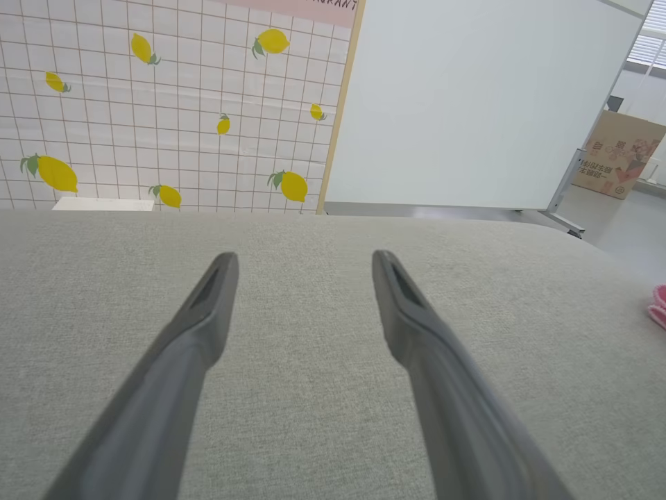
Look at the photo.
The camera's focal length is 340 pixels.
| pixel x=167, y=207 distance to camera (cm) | 85 |
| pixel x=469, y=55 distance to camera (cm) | 104 |
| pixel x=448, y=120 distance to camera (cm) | 115 |
